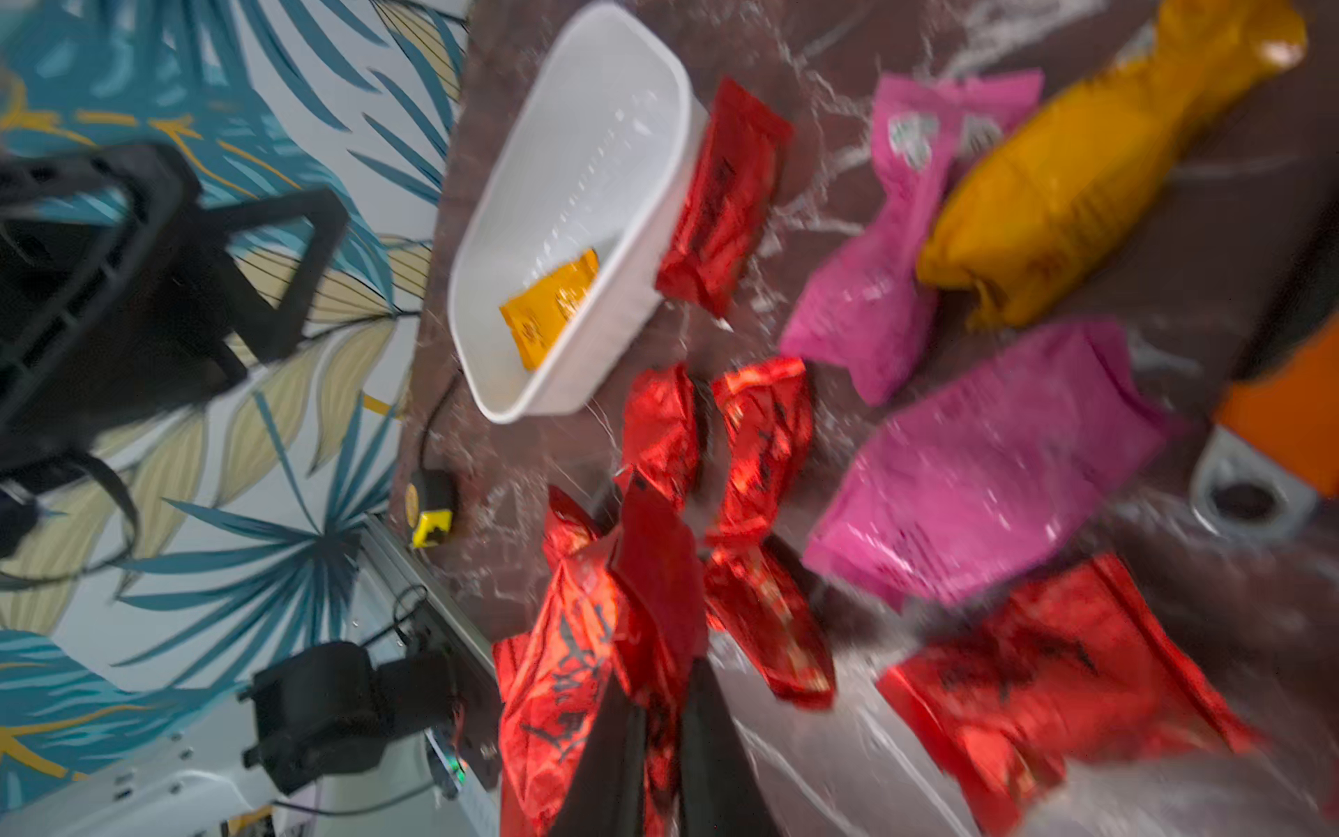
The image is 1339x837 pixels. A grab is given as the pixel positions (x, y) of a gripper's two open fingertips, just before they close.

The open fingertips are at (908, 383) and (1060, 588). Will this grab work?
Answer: Yes

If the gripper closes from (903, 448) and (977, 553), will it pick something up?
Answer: No

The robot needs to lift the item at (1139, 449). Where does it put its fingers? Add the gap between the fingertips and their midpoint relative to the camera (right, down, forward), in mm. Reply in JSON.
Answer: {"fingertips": [[897, 392], [1047, 592]], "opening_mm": 87, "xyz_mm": [124, 26, 189]}

